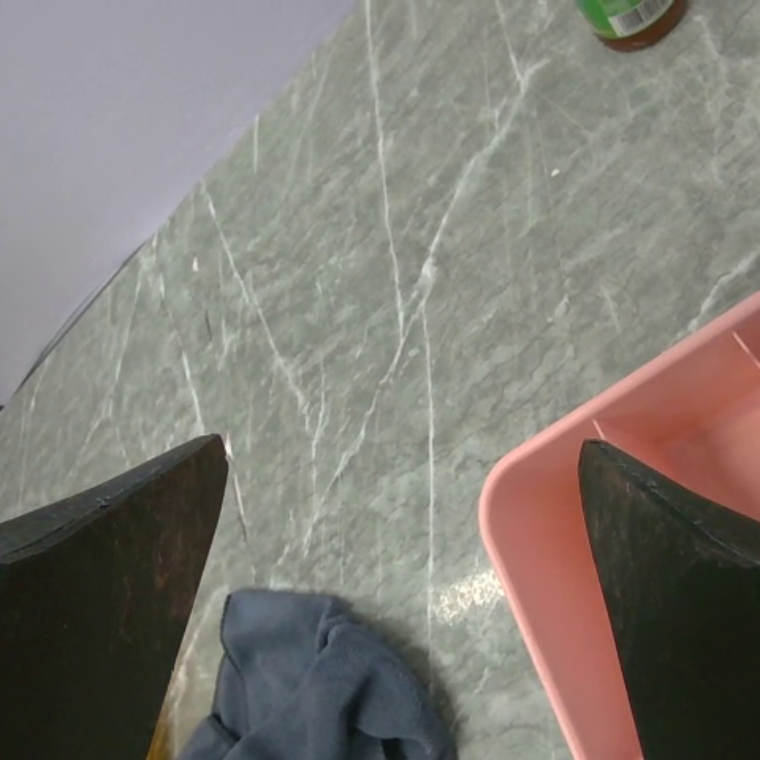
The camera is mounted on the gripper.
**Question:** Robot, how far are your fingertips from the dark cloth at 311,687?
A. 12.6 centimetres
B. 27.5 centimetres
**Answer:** B.

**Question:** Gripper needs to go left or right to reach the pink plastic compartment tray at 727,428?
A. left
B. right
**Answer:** B.

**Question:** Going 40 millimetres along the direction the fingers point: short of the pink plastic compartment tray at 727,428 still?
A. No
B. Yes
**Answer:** B.

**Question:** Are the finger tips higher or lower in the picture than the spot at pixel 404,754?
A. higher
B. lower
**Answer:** A.

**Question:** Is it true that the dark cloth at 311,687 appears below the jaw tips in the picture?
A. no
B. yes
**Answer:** B.

